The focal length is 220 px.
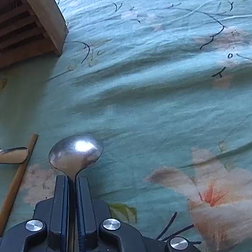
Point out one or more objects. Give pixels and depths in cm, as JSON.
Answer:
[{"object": "steel spoon", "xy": [76, 152], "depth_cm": 13.5}, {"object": "teal floral tablecloth", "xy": [189, 80], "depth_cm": 16.3}]

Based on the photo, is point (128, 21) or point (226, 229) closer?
point (226, 229)

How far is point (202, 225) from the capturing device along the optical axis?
105 mm

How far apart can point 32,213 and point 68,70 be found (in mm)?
139

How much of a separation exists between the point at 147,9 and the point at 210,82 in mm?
140

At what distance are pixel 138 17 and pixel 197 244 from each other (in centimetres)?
22.8

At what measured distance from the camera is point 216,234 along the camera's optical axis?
0.330ft

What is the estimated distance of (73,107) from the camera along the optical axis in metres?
0.18

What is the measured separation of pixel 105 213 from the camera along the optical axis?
9.0 centimetres

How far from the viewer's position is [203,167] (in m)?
0.12

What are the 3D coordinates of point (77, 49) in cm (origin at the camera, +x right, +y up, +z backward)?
(-5.0, 8.4, -22.7)

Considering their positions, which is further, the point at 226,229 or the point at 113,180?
the point at 113,180

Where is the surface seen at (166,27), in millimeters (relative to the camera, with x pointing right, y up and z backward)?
(47, 99, -209)

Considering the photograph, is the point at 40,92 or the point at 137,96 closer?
the point at 137,96

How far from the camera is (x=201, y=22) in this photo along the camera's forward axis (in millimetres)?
201

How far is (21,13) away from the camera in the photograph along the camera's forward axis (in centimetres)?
18.4

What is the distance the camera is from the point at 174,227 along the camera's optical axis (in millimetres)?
109

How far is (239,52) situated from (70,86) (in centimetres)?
15.6
